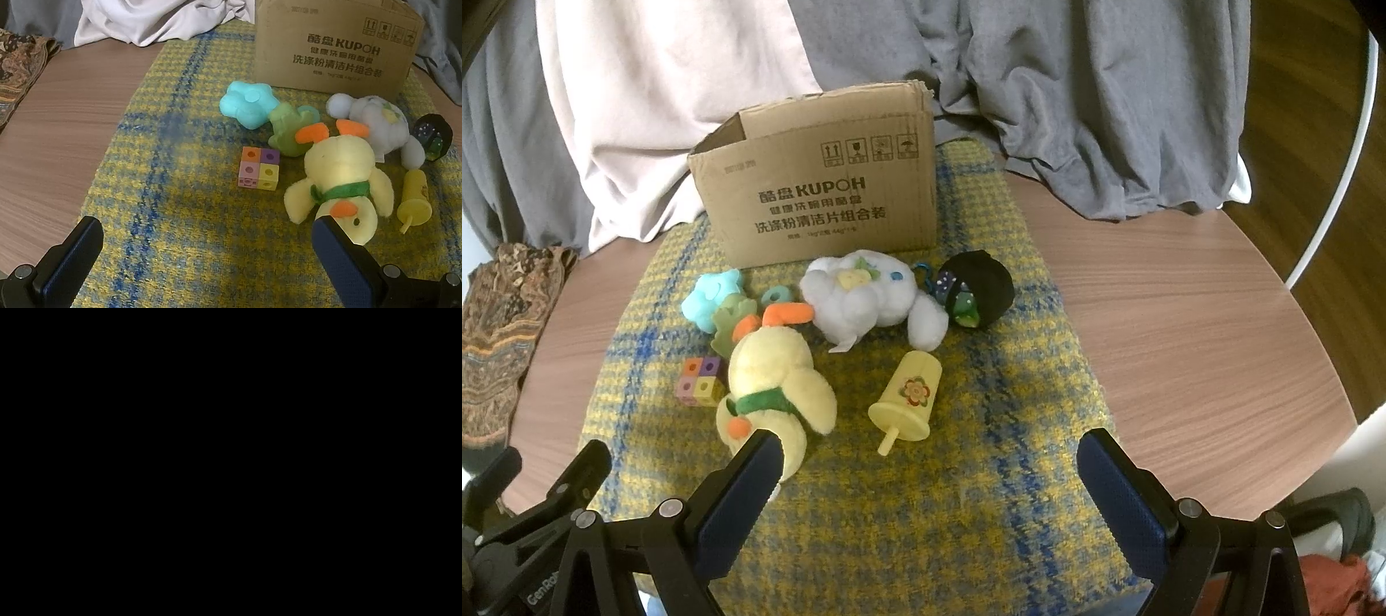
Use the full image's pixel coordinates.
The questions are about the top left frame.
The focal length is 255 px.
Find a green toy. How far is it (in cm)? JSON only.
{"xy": [287, 130], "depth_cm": 26.0}
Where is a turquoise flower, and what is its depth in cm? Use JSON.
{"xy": [248, 105], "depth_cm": 30.6}
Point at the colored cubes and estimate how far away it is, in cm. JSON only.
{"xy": [259, 168], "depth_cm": 25.1}
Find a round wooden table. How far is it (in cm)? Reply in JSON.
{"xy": [53, 121], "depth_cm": 37.1}
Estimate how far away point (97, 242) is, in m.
0.098
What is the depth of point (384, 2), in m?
0.303
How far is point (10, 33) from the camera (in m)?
0.545
